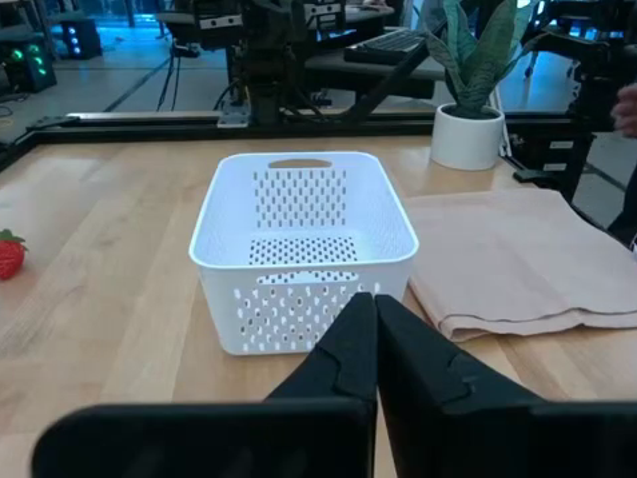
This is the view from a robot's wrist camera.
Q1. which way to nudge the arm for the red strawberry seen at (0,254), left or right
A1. left

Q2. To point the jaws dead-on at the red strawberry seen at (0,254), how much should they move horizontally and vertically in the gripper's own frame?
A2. left 300 millimetres / down 80 millimetres

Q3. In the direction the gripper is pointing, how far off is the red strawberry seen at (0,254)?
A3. 243 millimetres

